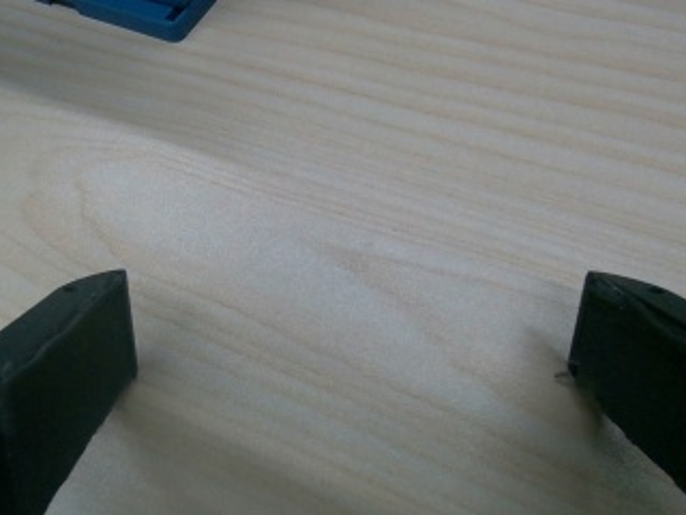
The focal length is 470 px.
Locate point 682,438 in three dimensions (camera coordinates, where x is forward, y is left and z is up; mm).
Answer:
(68, -47, -25)

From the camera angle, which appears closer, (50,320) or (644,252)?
(50,320)

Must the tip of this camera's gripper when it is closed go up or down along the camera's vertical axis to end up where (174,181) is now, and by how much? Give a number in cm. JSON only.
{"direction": "up", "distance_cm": 2.6}

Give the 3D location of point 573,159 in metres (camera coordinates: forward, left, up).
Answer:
(0.128, -0.061, 0.026)

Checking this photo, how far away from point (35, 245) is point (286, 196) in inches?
2.44

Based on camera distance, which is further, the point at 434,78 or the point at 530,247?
the point at 434,78

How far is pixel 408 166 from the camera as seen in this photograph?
0.407 ft

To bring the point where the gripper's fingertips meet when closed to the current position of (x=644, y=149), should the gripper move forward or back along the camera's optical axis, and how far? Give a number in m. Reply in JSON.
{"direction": "forward", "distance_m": 0.019}

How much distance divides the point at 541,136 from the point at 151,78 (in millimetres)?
113

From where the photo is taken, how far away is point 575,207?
0.398ft

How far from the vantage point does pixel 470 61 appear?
0.474ft

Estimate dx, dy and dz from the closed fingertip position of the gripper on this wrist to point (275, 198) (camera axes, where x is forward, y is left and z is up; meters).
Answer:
(0.004, 0.017, 0.021)

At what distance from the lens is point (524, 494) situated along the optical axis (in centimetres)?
9.0

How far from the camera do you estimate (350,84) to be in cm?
13.7

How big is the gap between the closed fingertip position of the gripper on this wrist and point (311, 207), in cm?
2.1

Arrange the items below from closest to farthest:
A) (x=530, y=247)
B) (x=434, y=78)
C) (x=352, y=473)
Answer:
(x=352, y=473) < (x=530, y=247) < (x=434, y=78)

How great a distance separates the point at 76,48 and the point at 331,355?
0.407 ft

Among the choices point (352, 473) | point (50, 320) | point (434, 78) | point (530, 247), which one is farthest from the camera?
point (434, 78)

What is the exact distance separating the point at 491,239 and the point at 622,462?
2.06 inches

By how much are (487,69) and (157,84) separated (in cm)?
9.8

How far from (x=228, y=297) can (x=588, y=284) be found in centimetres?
7.1

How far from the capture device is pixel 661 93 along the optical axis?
0.142 meters

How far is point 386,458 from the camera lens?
9.1cm

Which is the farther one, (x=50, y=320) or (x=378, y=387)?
(x=378, y=387)

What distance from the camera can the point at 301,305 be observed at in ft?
0.342

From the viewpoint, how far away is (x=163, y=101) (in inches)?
5.12

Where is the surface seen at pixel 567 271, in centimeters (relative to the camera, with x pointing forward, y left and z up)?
(11.3, -5.2, -0.3)
